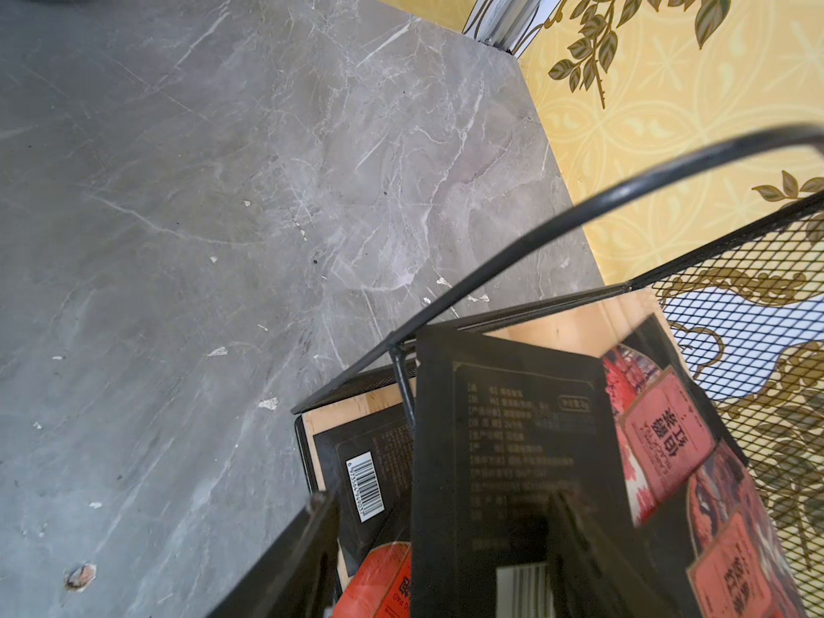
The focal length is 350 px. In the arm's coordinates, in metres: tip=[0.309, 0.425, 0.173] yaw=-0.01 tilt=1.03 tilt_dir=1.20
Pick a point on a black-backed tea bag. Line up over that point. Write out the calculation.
Black-backed tea bag: pixel (509, 438)
Going straight down, the gripper lands at: (438, 508)
Error right in the picture ~ 0.017 m
Error up in the picture ~ 0.017 m
Picture right, in the arm's axes = (cos(yaw), sin(yaw)) = (cos(-0.01), sin(-0.01)) = (1.000, -0.010)
Picture up, in the arm's axes = (-sin(yaw), cos(yaw)) = (0.010, 1.000)
Move = error right * picture right + error up * picture up = 0.017 * (1.000, -0.010) + 0.017 * (0.010, 1.000) = (0.017, 0.017) m
New position = tip + move = (0.309, 0.425) + (0.017, 0.017) = (0.326, 0.442) m
Length of the move = sqrt(0.017**2 + 0.017**2) = 0.024 m
Lined up to begin with (within 0.02 m)? 0.024 >= 0.02, so no
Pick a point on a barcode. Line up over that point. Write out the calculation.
Barcode: pixel (365, 481)
Going straight down, the gripper lands at: (438, 508)
Error right in the picture ~ 0.031 m, after correcting for the viewing angle (in raw pixels, the point is left of the landing spot)
Error up in the picture ~ 0.010 m
Picture right, in the arm's axes = (cos(yaw), sin(yaw)) = (cos(-0.01), sin(-0.01)) = (1.000, -0.010)
Picture up, in the arm's axes = (-sin(yaw), cos(yaw)) = (0.010, 1.000)
Move = error right * picture right + error up * picture up = 0.031 * (1.000, -0.010) + 0.010 * (0.010, 1.000) = (0.031, 0.010) m
New position = tip + move = (0.309, 0.425) + (0.031, 0.010) = (0.340, 0.435) m
Length of the move = sqrt(0.031**2 + 0.010**2) = 0.033 m
Lined up to begin with (within 0.02 m)? 0.033 >= 0.02, so no
